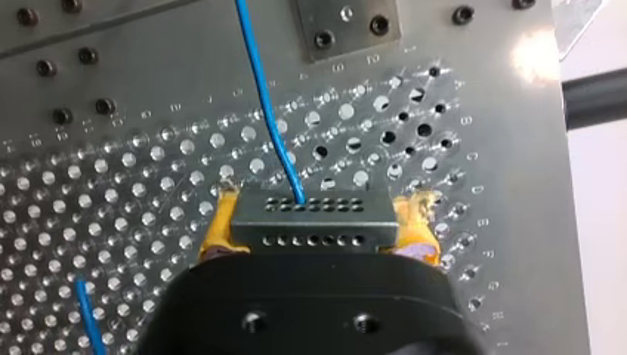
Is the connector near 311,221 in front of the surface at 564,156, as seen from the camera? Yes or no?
yes
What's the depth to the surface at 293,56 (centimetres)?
25.1 cm
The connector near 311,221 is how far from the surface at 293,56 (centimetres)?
15.9 cm
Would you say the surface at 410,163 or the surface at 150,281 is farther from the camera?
the surface at 150,281
